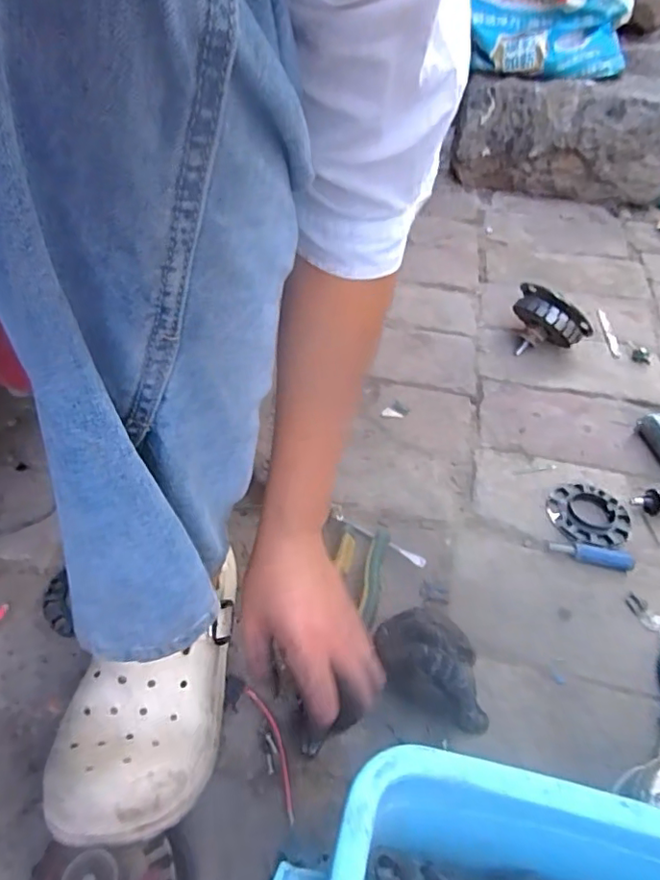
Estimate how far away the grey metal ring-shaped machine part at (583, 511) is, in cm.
54.5
